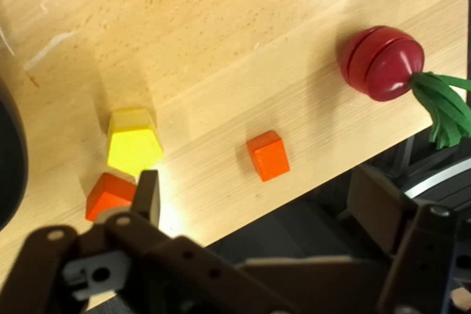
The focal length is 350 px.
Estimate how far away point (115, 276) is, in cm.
10.5
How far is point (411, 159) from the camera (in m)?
1.42
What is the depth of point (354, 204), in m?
0.16
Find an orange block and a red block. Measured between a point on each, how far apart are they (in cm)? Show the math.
Orange block: at (268, 156), depth: about 31.1 cm
Red block: at (110, 195), depth: about 28.9 cm
Gap across the image: about 14.0 cm
Depth gap = 31.1 - 28.9 = 2.2 cm
Straight-line distance = sqrt(gap across the image^2 + depth gap^2) = sqrt(14.0^2 + 2.2^2) = 14.2 cm
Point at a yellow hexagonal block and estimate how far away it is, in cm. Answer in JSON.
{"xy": [133, 144], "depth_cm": 25.8}
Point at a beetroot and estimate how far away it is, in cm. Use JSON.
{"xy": [382, 64], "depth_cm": 25.4}
